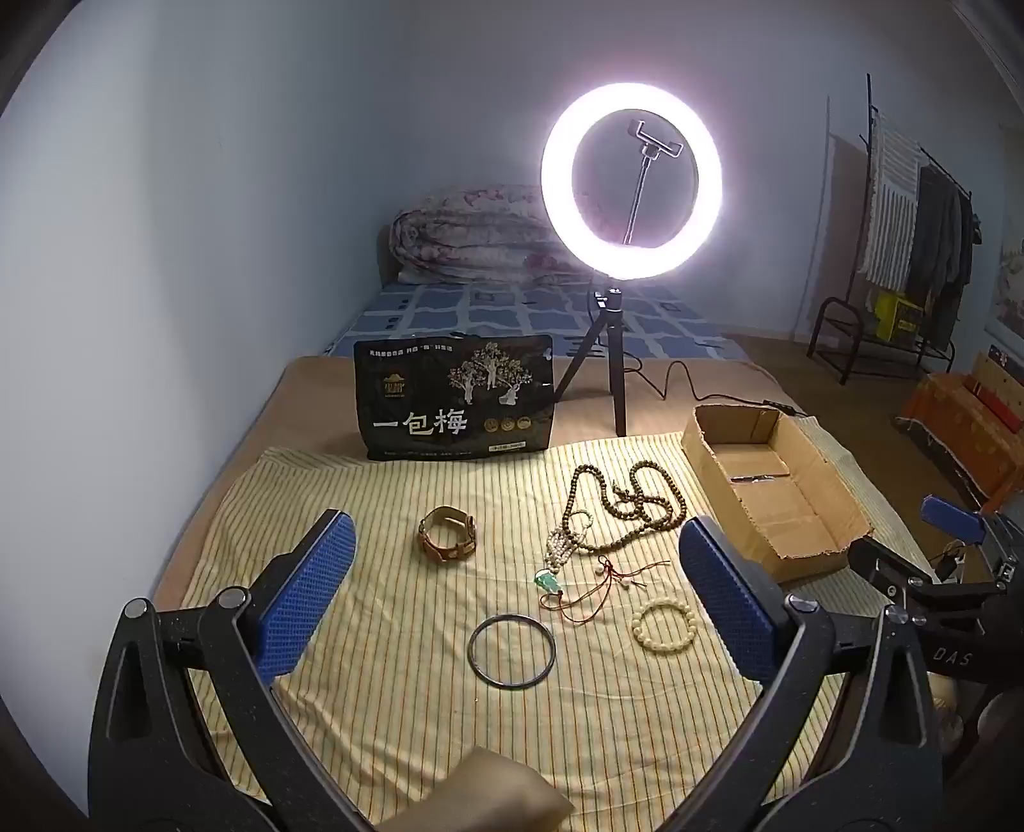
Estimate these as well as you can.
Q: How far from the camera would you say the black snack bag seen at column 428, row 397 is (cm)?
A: 44.8 centimetres
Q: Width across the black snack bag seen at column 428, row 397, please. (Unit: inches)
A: 5.7 inches
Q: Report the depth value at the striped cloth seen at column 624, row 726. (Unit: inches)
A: 8.3 inches
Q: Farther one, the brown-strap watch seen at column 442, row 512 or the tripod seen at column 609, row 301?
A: The tripod
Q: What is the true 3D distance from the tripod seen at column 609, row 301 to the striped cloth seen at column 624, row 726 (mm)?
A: 473 millimetres
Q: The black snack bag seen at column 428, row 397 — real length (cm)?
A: 23.0 centimetres
